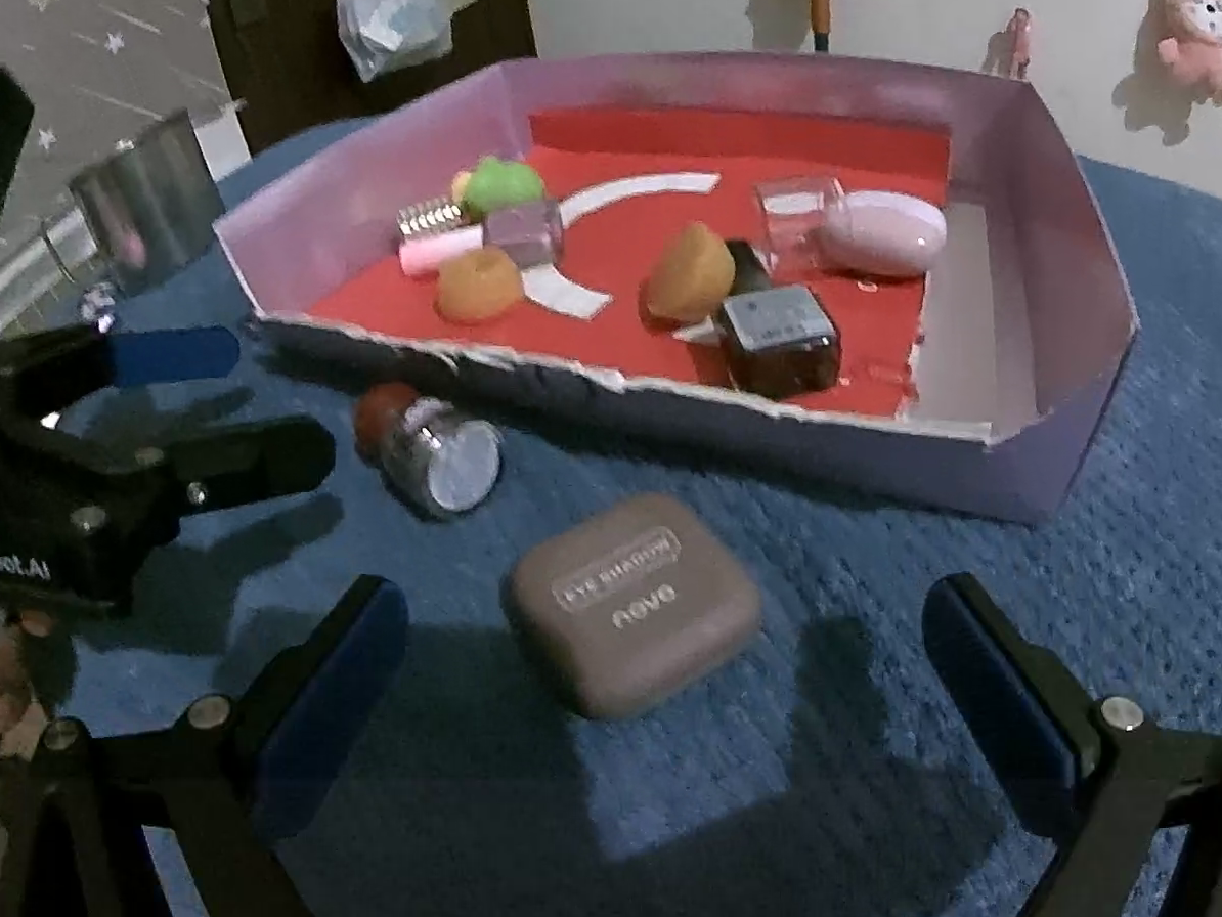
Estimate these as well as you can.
Question: Which is further into the scene, the brown compact case @ column 634, row 602 or the pink-walled tray @ column 1082, row 244?
Answer: pink-walled tray

Question: depth of the dark square bottle @ column 780, row 341
Answer in centimetres. Leave out the unit.
Answer: 18.3

Question: Measure the straight-line distance from the pink-walled tray @ column 1082, row 244 to the dark square bottle @ column 780, row 341. Answer in centimetres. Leave out the unit.
Answer: 9.8

Question: Width of the brown compact case @ column 634, row 602 please. Answer in centimetres. Leave out the unit.
Answer: 4.9

Question: Which object has the greater depth, the red cap @ column 385, row 417 or the metal cup @ column 140, row 203?
Answer: metal cup

